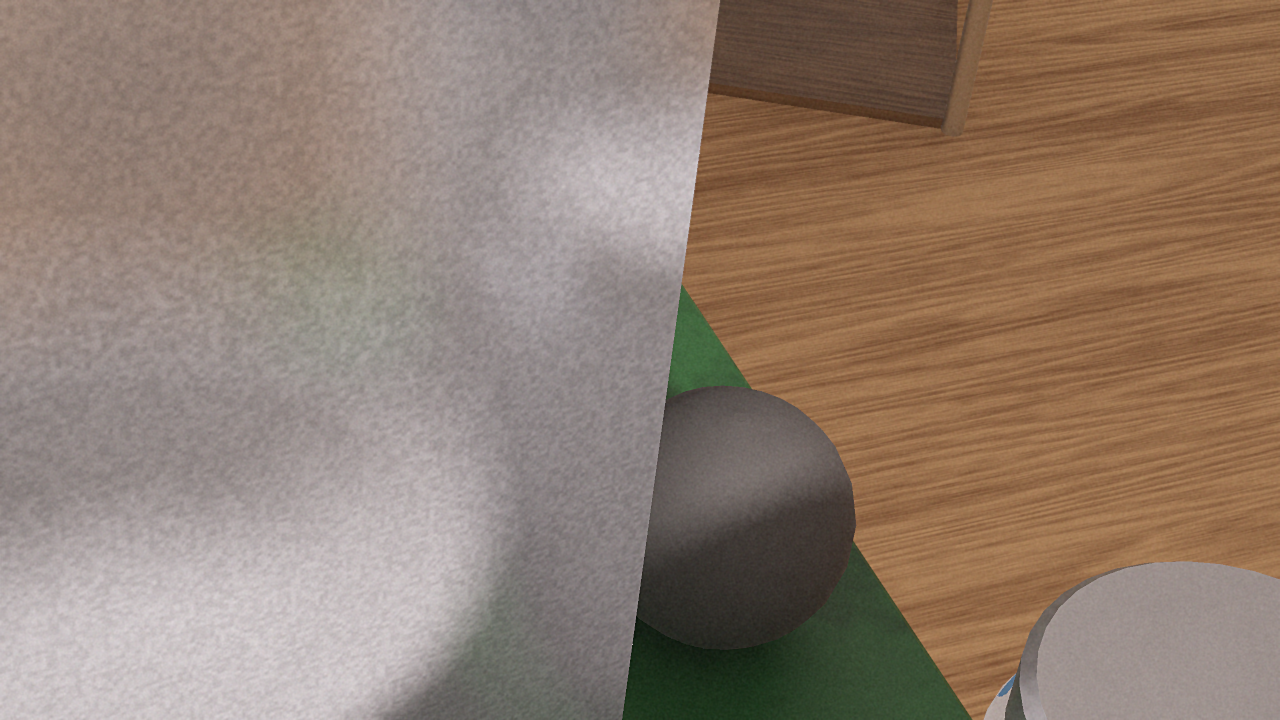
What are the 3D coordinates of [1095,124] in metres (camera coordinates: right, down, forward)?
(0.434, -0.224, 2.016)

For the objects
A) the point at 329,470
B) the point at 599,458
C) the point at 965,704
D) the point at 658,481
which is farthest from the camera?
the point at 965,704

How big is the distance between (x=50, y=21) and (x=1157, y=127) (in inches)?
74.68

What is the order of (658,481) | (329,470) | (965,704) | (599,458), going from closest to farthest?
1. (329,470)
2. (599,458)
3. (658,481)
4. (965,704)

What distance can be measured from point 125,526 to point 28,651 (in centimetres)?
2.2

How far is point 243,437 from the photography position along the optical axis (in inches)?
10.56

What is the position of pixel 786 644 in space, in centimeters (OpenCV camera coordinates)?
(3.1, 6.1, 45.2)

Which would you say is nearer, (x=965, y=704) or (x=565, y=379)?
(x=565, y=379)

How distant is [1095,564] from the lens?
5.038ft

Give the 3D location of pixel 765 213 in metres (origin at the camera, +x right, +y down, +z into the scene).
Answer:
(0.109, -0.128, 1.846)

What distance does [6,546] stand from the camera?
0.259m

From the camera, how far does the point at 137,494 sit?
26.5 cm

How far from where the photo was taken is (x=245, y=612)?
288mm

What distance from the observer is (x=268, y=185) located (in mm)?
246

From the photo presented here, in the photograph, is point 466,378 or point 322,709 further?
point 322,709

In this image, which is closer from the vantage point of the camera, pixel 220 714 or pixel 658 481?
pixel 220 714

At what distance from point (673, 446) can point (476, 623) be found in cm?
11.3

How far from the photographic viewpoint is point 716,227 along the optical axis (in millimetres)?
1822

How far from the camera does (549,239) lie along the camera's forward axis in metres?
0.275

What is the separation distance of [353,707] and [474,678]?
0.020m

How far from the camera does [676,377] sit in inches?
20.43

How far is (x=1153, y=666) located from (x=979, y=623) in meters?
1.198
